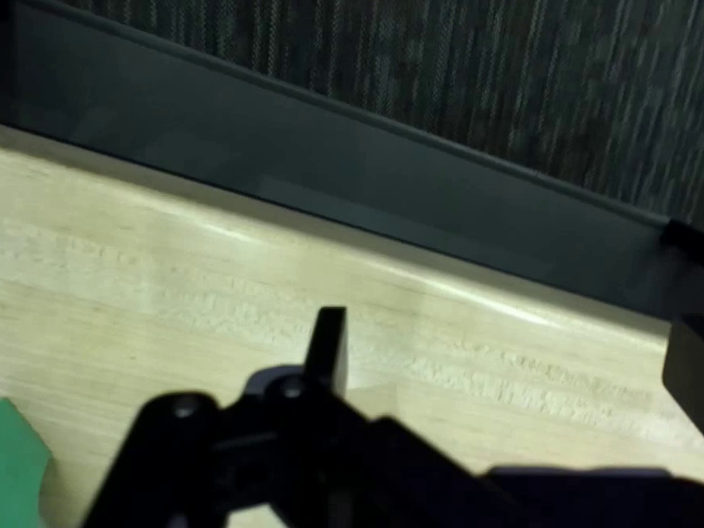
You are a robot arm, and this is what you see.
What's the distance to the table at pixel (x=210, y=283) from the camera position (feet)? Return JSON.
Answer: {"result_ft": 0.9}
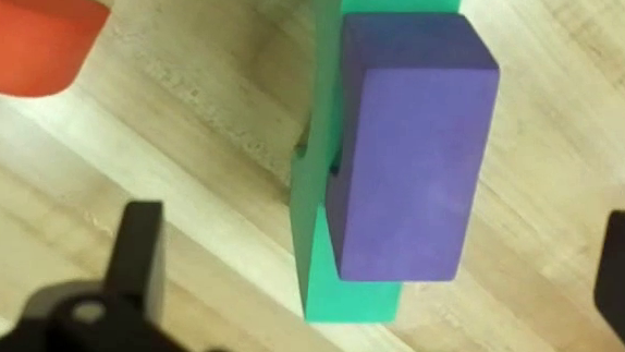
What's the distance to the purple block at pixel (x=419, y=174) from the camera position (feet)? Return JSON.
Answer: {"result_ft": 0.8}
